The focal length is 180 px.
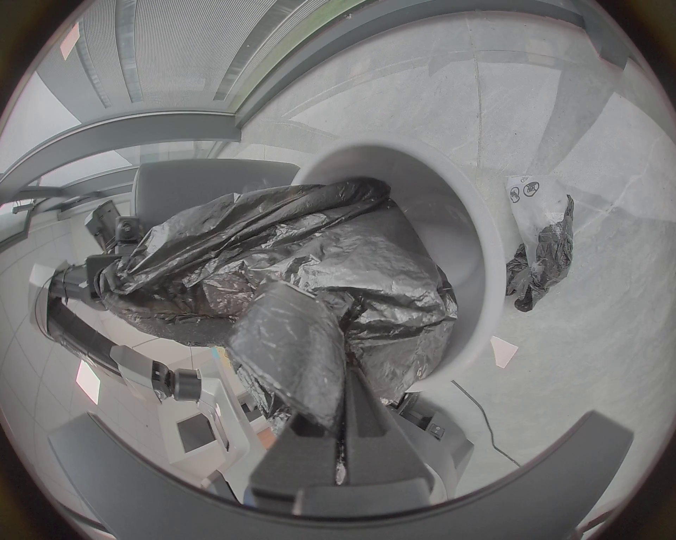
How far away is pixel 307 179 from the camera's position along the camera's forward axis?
169 millimetres

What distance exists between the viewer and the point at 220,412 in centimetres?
29.1

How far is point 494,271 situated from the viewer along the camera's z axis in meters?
0.076

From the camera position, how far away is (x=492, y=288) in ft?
0.256

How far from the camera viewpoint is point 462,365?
99 mm

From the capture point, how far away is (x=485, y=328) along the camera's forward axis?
8.4 cm
